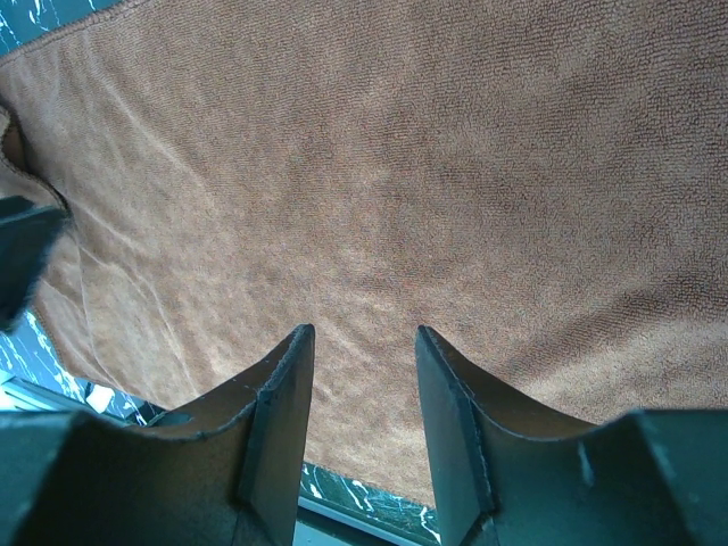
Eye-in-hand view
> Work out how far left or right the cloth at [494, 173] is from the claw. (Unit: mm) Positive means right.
47
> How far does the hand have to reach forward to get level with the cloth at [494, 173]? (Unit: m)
0.051
